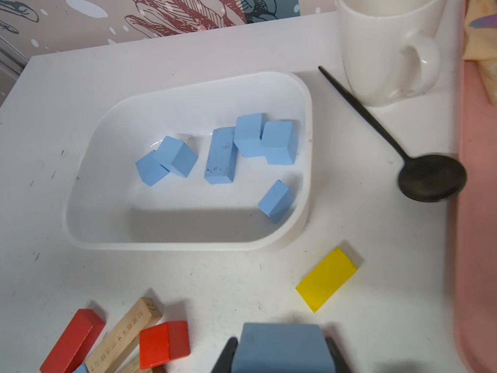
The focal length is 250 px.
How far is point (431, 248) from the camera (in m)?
0.209
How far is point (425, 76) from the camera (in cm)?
17.7
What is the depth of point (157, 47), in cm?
41.4
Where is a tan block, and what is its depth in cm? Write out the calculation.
Position in the image: (124, 339)
Edges: (111, 331), (132, 349)
Span in the image = √((132 − 111)² + (349 − 331)²) = 28 px
True span ≈ 2.7 cm
Distance = focal length × true span ÷ span in the image = 250 × 2.7 ÷ 28 = 24.1 cm
